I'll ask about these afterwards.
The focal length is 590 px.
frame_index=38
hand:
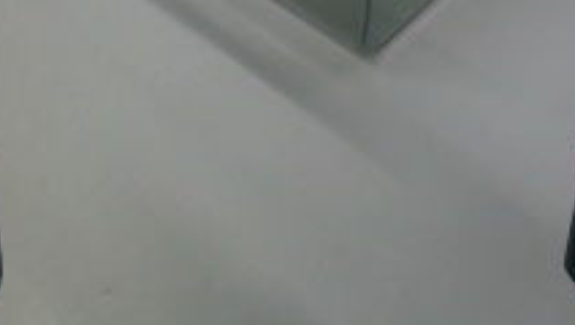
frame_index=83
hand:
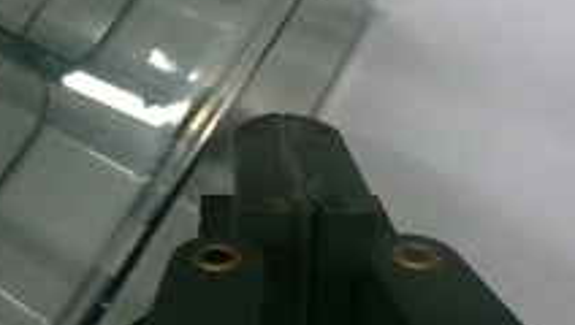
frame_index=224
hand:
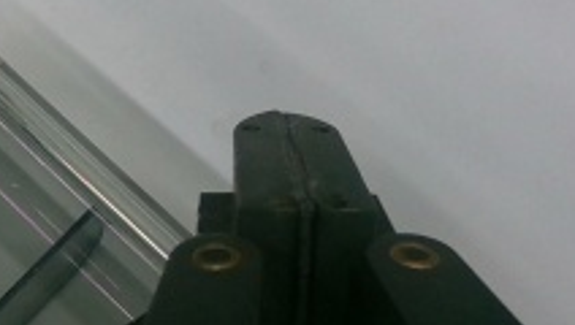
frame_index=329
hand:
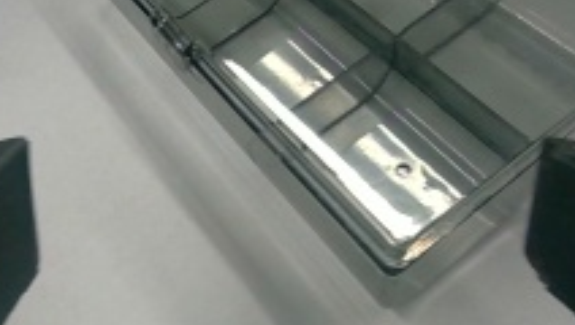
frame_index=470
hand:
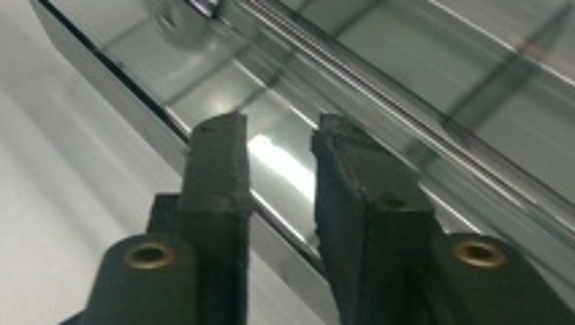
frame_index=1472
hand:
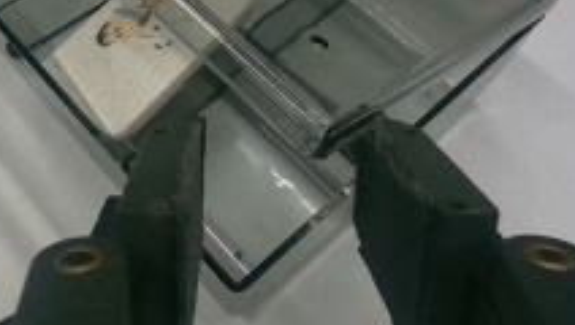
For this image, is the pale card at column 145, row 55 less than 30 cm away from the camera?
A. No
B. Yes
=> B.
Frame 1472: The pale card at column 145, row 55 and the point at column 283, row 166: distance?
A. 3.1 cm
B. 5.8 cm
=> B.
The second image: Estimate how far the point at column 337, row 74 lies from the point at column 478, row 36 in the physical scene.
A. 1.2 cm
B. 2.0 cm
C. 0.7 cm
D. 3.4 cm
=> D.
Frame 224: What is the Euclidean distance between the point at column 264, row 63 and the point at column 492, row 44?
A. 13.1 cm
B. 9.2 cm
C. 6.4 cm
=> C.
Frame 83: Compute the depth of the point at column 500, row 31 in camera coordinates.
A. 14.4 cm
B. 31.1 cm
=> A.
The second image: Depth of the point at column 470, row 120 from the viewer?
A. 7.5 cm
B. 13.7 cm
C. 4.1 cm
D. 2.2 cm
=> B.
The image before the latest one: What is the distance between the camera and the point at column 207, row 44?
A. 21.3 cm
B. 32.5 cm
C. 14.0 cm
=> A.
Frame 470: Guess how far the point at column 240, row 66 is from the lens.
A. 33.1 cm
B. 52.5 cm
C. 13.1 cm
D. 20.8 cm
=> D.
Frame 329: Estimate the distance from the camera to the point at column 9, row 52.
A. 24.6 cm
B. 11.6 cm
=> A.
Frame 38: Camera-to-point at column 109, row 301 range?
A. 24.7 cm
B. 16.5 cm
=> B.
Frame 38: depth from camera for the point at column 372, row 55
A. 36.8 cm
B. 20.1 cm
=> B.
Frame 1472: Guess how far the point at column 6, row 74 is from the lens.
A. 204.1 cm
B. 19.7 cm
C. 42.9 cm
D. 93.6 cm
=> B.
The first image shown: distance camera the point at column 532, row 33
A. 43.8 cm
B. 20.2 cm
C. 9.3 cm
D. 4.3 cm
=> B.
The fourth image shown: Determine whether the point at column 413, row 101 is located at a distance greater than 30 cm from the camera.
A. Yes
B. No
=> B.
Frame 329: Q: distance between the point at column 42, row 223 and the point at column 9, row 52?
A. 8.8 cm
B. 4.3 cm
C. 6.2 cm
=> A.
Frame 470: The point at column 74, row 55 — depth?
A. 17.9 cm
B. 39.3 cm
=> A.
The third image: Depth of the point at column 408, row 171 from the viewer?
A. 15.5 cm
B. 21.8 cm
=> A.
